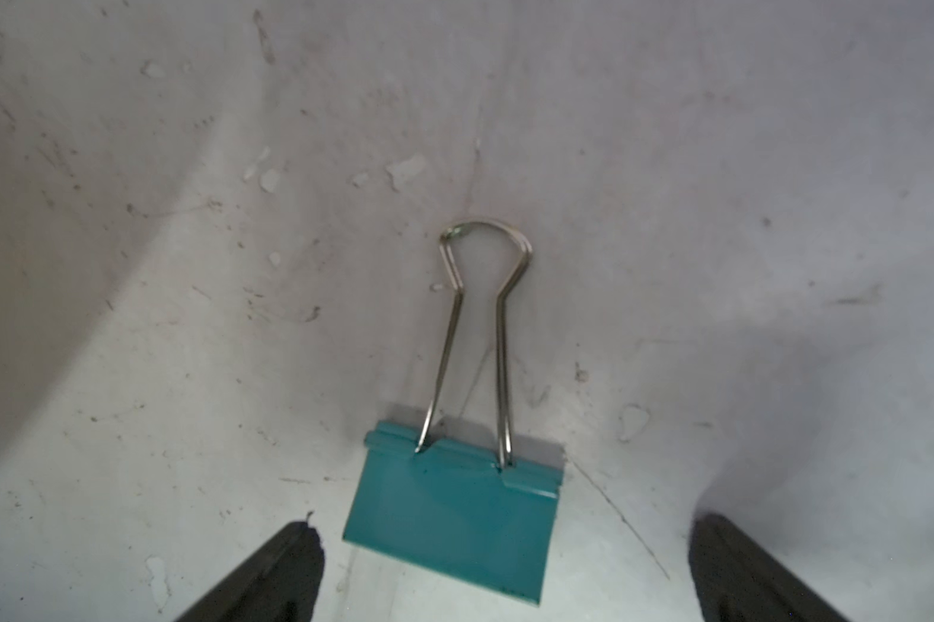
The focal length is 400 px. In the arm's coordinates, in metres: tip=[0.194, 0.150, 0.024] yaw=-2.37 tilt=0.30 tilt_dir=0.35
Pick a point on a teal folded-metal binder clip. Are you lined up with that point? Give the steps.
Teal folded-metal binder clip: pixel (456, 514)
Going straight down, the gripper lands at: (503, 540)
Error right in the image ≈ -0.012 m
Error up in the image ≈ 0.003 m
Image right, in the arm's axes = (cos(yaw), sin(yaw)) = (cos(-2.37), sin(-2.37)) = (-0.717, -0.697)
Image up, in the arm's axes = (-sin(yaw), cos(yaw)) = (0.697, -0.717)
Move = error right × image right + error up × image up = -0.012 × (-0.717, -0.697) + 0.003 × (0.697, -0.717) = (0.011, 0.006) m
New position = tip + move = (0.194, 0.150) + (0.011, 0.006) = (0.205, 0.156) m
Length of the move = √(0.011² + 0.006²) = 0.013 m
Lined up (within 0.02 m)? 0.013 < 0.02, so yes
